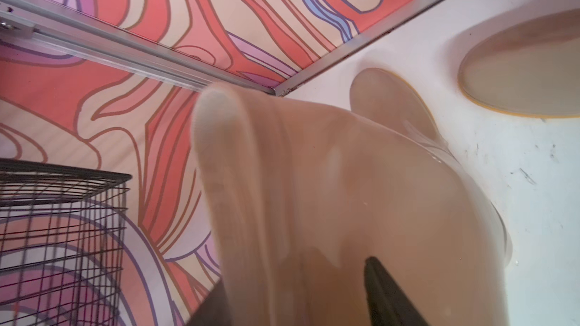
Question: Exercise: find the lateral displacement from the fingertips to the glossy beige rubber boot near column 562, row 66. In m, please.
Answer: 0.201 meters right.

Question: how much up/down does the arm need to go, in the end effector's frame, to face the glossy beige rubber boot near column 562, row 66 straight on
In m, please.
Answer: 0.051 meters up.

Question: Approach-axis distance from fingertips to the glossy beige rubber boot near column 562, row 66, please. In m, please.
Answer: 0.126 meters.

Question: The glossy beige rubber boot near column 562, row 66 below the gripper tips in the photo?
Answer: No.

